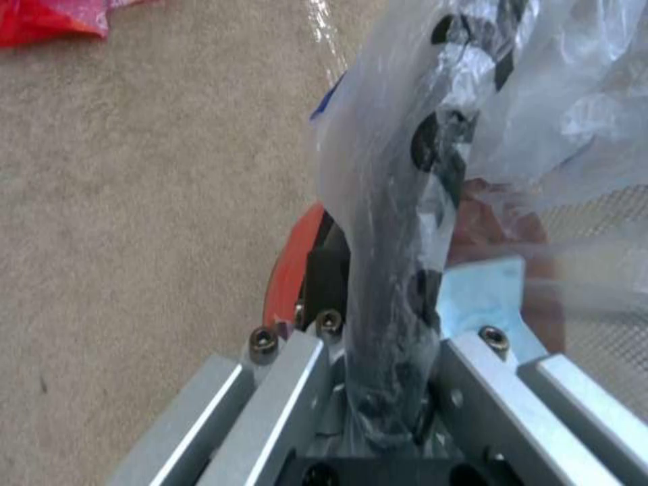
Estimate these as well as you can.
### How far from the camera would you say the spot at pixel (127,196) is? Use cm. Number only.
39.0

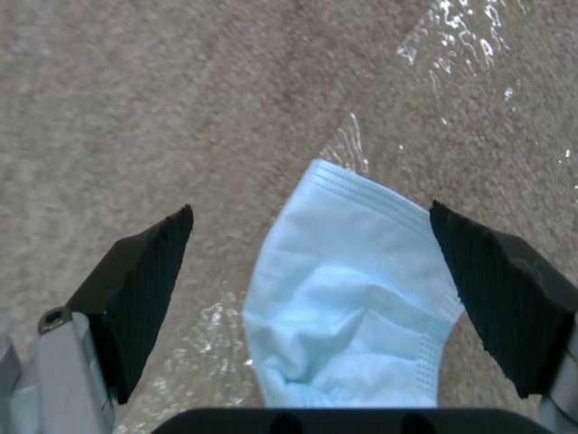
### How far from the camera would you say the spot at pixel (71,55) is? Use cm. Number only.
14.8

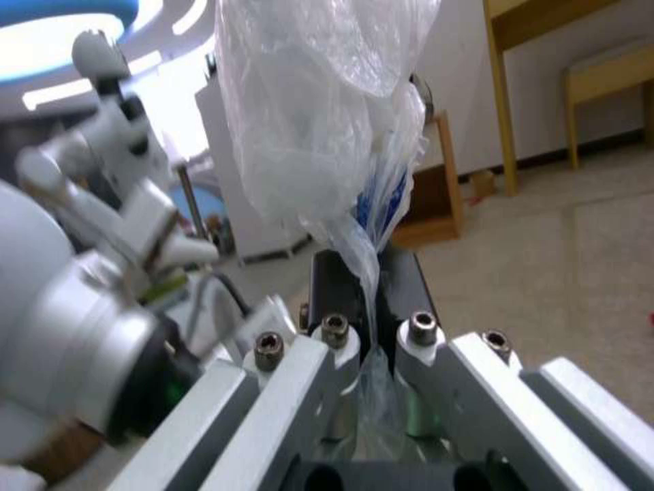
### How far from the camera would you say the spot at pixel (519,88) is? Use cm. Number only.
200.6

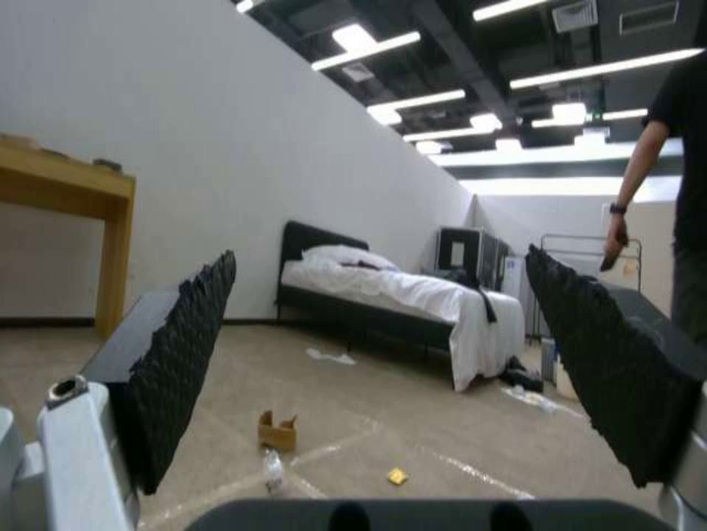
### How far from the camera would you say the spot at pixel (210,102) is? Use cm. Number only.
299.7

